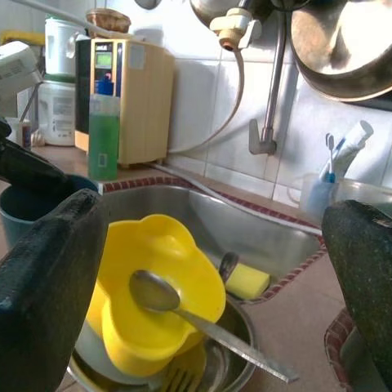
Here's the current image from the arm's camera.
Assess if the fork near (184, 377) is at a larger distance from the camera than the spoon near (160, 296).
Nope.
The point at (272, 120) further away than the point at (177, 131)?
Nope.
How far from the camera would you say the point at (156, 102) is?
78.6 centimetres.
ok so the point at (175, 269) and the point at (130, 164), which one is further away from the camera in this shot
The point at (130, 164).
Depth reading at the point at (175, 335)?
22.6 centimetres.
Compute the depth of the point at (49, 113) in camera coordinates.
91.9 centimetres.
